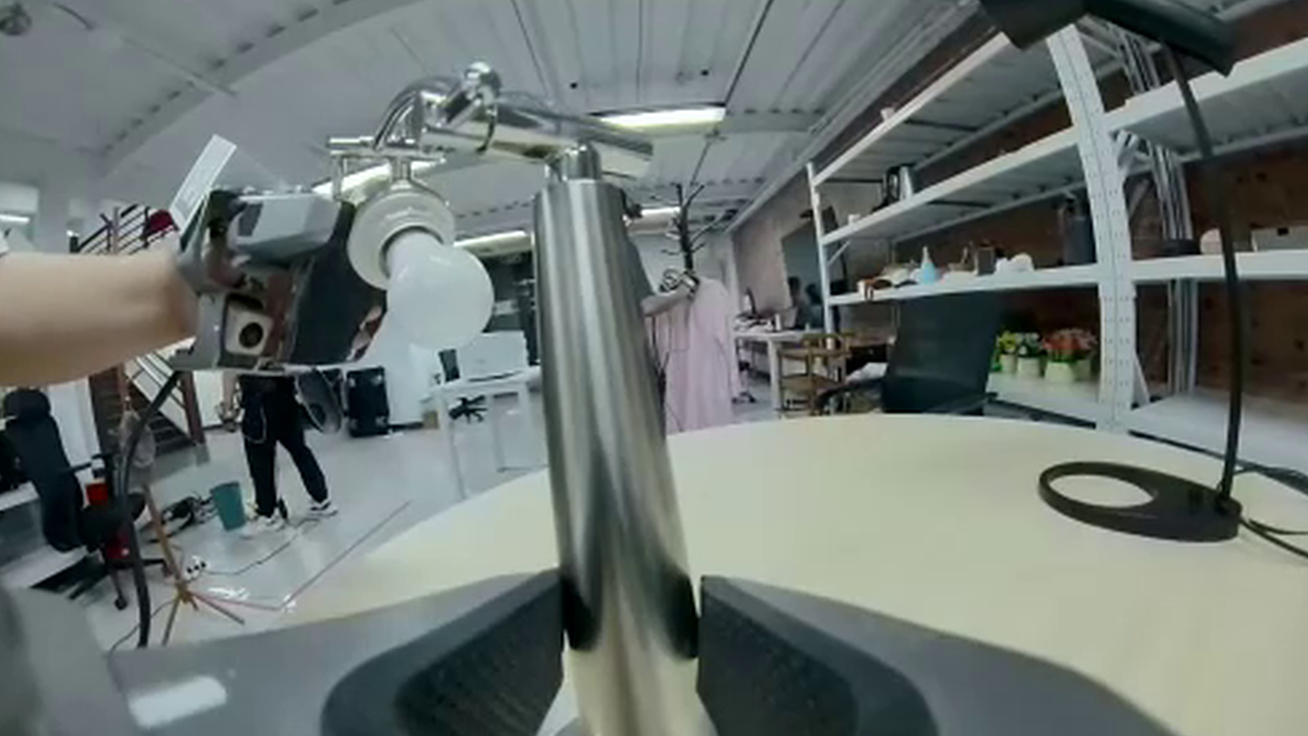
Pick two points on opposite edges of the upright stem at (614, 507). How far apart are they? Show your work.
Real size ≈ 2.7 cm
Opposite edges: (555, 517), (675, 498)
Size in pixels = √((675 − 555)² + (517 − 498)²) = 121 px
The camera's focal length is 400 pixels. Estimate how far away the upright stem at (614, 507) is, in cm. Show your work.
Distance from the camera = focal length × real size ÷ size in pixels = 400 × 2.7 ÷ 121 = 8.9 cm
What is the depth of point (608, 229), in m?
0.072
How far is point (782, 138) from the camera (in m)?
3.620
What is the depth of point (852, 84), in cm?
264.5
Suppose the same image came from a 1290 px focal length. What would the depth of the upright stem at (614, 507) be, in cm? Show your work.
Distance from the camera = focal length × real size ÷ size in pixels = 1290 × 2.7 ÷ 121 = 28.8 cm
